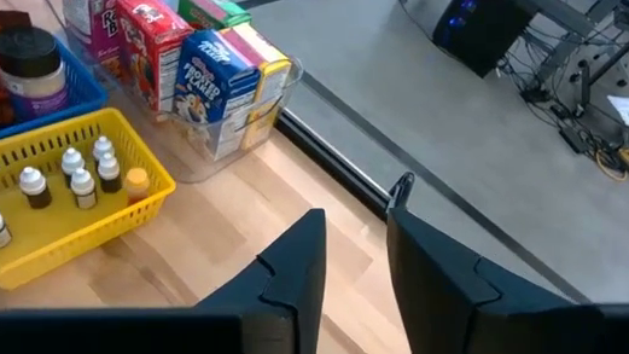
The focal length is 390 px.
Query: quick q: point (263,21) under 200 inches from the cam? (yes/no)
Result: yes
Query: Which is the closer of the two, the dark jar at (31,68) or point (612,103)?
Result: the dark jar at (31,68)
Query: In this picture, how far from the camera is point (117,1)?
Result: 38.0 centimeters
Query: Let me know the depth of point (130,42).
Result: 39.8 centimeters
